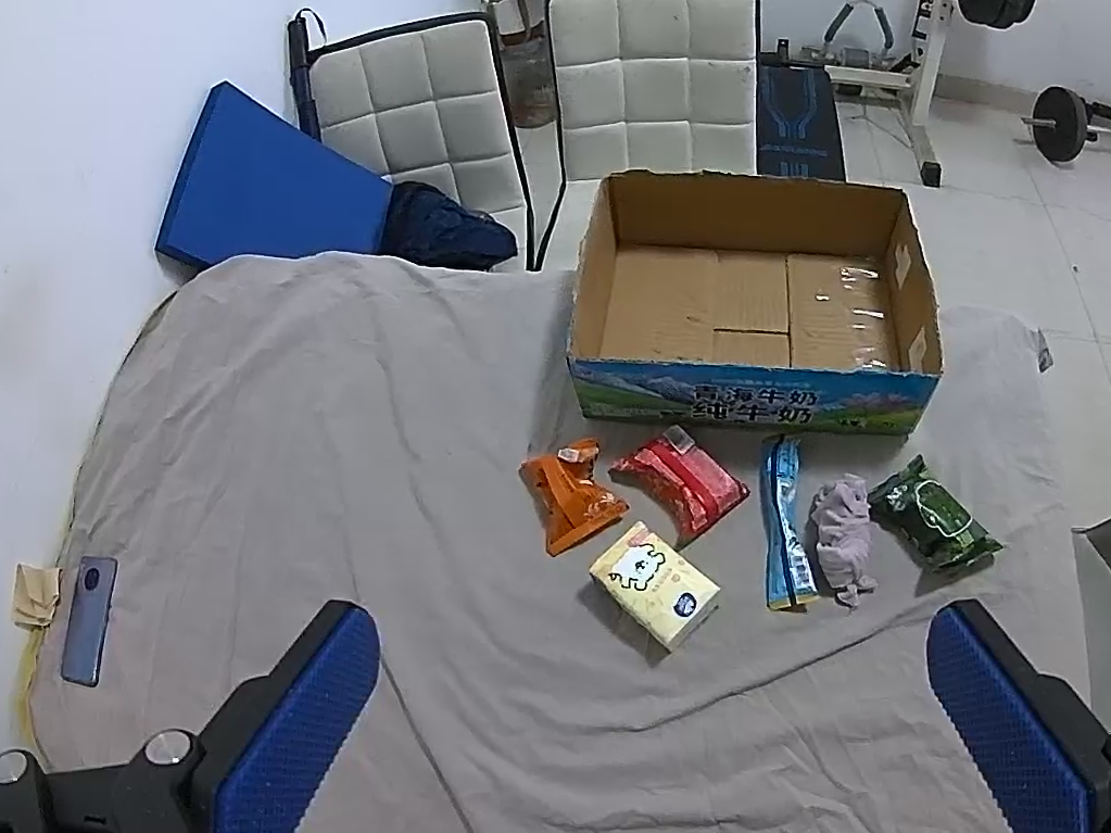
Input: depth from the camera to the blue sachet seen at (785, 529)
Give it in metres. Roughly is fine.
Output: 0.55 metres
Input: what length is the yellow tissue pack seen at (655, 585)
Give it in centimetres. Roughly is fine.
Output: 10 centimetres
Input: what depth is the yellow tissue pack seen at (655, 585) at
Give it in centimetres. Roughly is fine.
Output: 52 centimetres
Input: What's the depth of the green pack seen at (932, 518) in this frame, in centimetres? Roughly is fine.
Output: 53 centimetres
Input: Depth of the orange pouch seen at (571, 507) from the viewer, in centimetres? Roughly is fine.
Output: 57 centimetres
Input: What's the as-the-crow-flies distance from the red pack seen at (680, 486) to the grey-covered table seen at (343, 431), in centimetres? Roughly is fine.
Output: 35 centimetres
